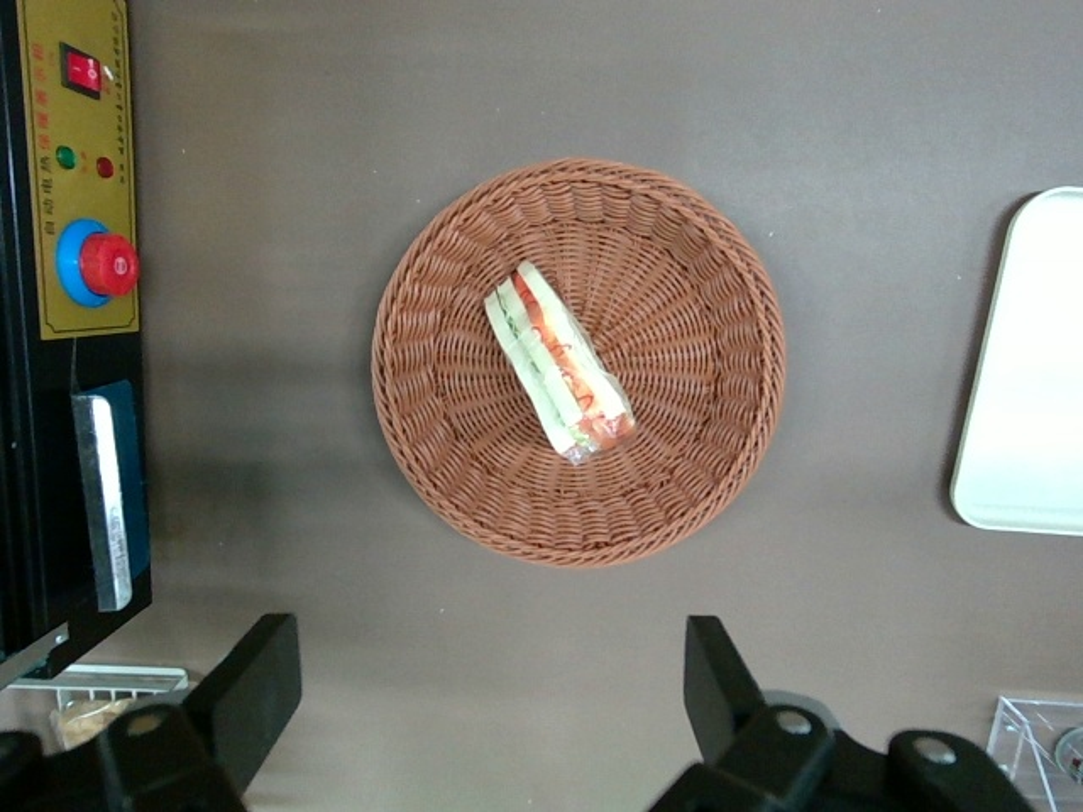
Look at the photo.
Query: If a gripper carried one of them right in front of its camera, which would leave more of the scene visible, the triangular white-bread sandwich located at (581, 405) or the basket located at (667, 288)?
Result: the triangular white-bread sandwich
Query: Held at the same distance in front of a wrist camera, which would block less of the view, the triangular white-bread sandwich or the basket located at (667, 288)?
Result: the triangular white-bread sandwich
